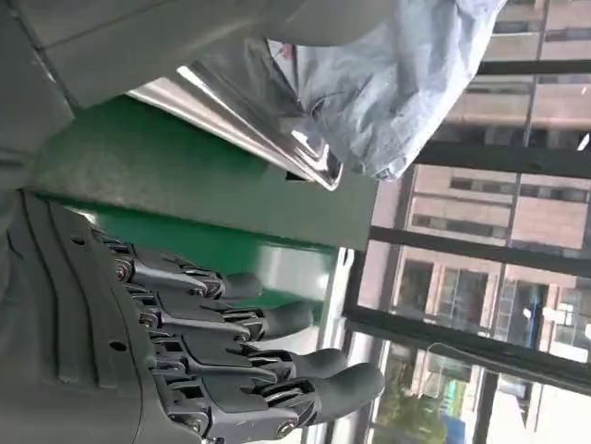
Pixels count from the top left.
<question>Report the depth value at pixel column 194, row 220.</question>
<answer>The camera is 33.6cm from pixel column 194, row 220.</answer>
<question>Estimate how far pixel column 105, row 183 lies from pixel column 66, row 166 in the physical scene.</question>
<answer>I get 2.8cm.</answer>
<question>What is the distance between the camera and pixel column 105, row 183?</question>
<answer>25.4cm, roughly.</answer>
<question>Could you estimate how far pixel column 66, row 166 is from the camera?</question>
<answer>23.0cm, roughly.</answer>
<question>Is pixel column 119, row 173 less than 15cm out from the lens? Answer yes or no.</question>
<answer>no</answer>
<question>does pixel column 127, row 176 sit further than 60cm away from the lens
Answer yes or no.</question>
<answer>no</answer>
